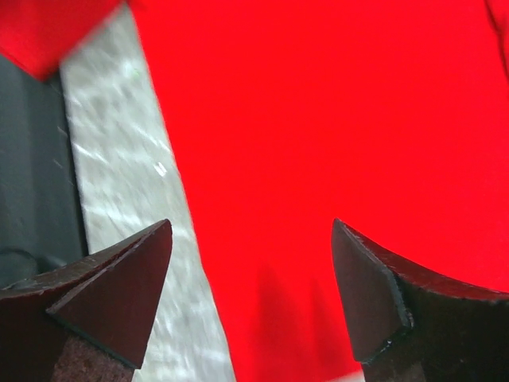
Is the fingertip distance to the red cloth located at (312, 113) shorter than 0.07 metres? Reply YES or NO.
NO.
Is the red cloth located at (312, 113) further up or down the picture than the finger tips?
Up.
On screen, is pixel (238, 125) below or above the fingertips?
Above.
